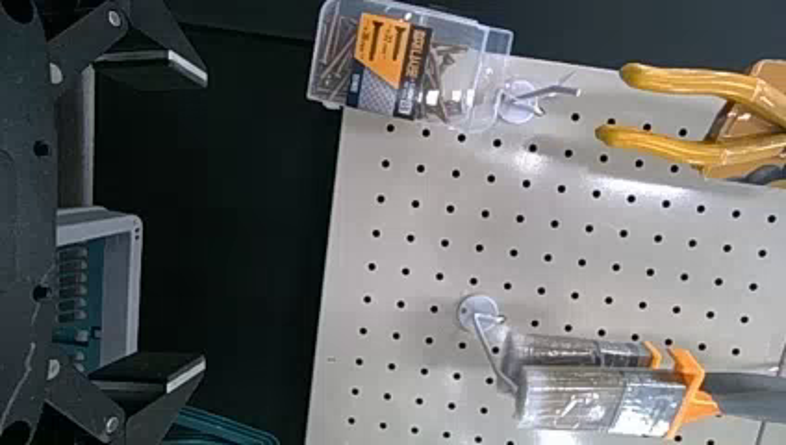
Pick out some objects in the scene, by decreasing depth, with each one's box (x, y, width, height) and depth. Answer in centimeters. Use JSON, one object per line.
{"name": "metal pegboard hook", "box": [458, 295, 59, 98], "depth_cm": 34.0}
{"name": "white pegboard", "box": [308, 59, 478, 386], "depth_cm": 33.4}
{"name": "metal pegboard hook", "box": [501, 72, 79, 52], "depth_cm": 31.8}
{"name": "yellow handled pliers", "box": [595, 63, 191, 106], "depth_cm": 21.5}

